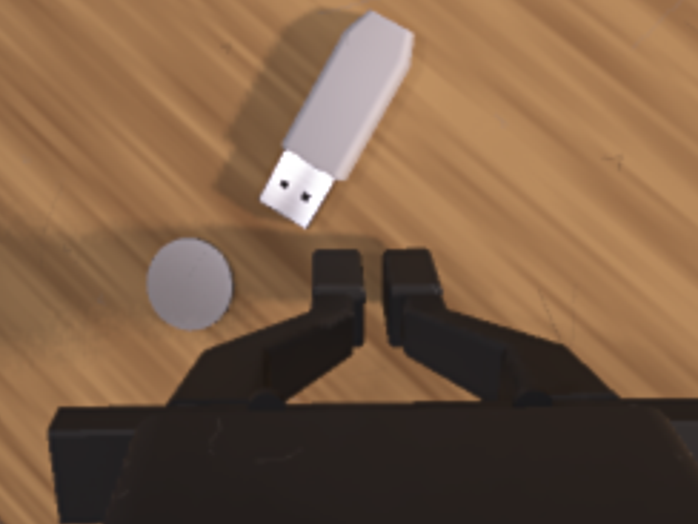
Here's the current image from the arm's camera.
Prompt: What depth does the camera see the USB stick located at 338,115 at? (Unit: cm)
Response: 15.5 cm.

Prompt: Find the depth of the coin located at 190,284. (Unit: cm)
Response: 17.2 cm.

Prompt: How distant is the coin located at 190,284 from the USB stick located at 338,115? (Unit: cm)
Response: 5.0 cm.

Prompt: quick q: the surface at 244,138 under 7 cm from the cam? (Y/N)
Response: N.

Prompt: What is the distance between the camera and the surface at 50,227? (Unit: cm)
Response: 18.1 cm.

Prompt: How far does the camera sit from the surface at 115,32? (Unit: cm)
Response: 17.2 cm.

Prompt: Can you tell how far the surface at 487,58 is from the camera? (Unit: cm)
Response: 15.5 cm.

